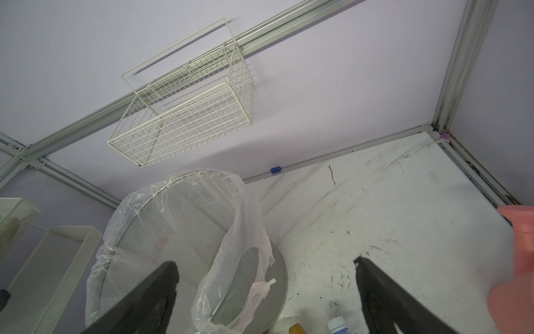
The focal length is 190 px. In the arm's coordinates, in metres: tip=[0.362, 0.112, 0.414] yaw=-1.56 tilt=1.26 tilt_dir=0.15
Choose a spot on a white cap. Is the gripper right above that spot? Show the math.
White cap: pixel (334, 321)
Going straight down, the gripper lands at: (348, 329)
Gap right in the picture: about -0.018 m
Gap up in the picture: about 0.008 m
Picture right, in the arm's axes = (cos(yaw), sin(yaw)) = (cos(-1.56), sin(-1.56)) = (0.011, -1.000)
Picture up, in the arm's axes = (-sin(yaw), cos(yaw)) = (1.000, 0.011)
Move = gap right * picture right + gap up * picture up = -0.018 * (0.011, -1.000) + 0.008 * (1.000, 0.011) = (0.008, 0.018) m
Goal = tip + move = (0.362, 0.112) + (0.008, 0.018) = (0.370, 0.130) m
Length of the move = sqrt(0.008^2 + 0.018^2) = 0.01970 m
Lined up (within 0.02 m)? 0.01970 < 0.02, so yes
